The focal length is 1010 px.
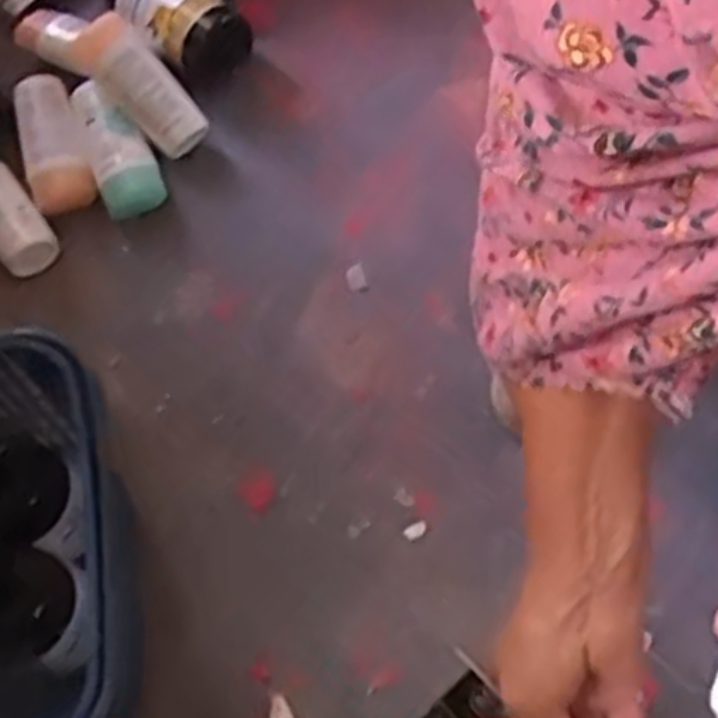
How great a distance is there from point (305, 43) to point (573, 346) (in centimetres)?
59.5

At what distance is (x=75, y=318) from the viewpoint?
780mm

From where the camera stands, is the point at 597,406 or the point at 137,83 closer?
the point at 597,406

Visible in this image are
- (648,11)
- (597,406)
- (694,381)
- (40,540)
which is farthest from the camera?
(40,540)

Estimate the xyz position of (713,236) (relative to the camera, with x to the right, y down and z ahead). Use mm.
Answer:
(111, -39, 311)

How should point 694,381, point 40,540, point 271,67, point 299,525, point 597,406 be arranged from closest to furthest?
point 694,381, point 597,406, point 40,540, point 299,525, point 271,67

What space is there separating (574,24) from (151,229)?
600 mm

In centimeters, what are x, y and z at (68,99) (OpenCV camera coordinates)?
(-24.3, -21.7, 85.1)

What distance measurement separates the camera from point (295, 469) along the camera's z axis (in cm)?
71.0

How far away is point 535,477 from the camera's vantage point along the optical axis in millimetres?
468

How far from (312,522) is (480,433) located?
0.444ft

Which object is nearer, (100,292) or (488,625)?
(488,625)

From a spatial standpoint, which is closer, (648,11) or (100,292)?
(648,11)

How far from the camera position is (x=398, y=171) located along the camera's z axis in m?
0.826

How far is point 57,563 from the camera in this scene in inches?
24.51

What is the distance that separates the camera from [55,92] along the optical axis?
860mm

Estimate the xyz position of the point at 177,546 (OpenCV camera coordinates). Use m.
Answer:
(-0.125, 0.129, 0.702)

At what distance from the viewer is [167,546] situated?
0.705 metres

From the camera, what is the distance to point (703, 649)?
648mm

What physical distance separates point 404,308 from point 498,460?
0.138 meters

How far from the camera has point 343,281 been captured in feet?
2.524

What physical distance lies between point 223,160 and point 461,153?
203 mm

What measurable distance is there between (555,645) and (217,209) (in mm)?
491
